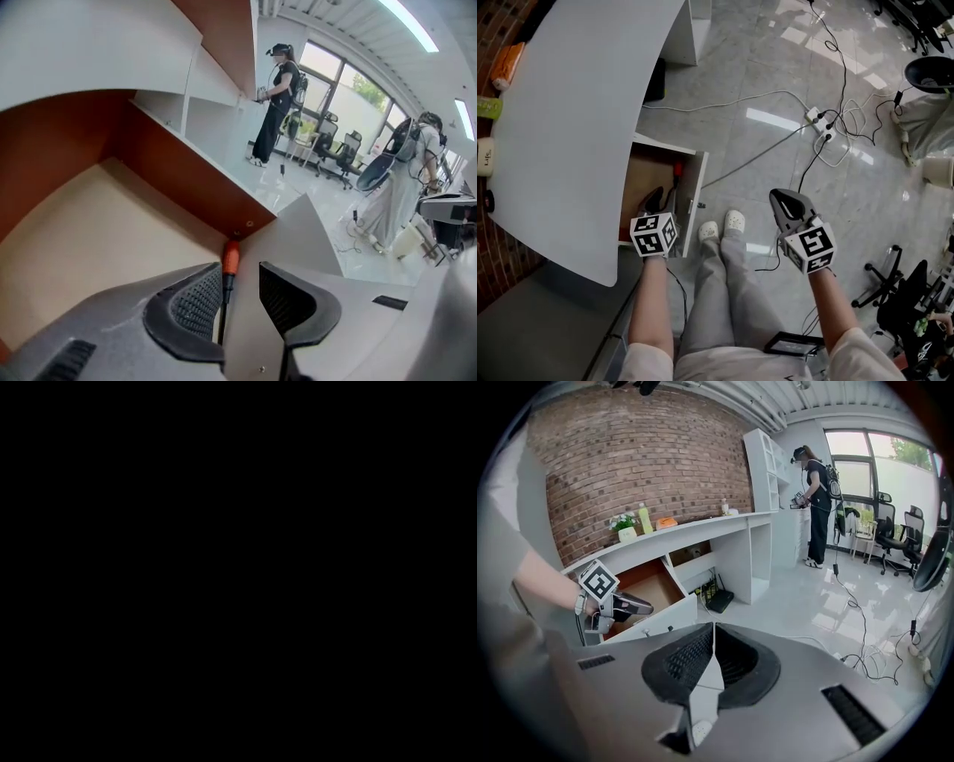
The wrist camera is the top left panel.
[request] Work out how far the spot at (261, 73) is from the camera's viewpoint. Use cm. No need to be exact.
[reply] Its depth is about 196 centimeters.
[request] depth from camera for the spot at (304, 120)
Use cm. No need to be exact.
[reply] Estimated at 269 centimeters.
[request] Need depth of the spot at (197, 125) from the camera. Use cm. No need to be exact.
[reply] The camera is 64 centimeters from the spot at (197, 125).
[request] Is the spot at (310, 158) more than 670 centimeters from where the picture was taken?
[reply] no
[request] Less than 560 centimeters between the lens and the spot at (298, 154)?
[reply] yes
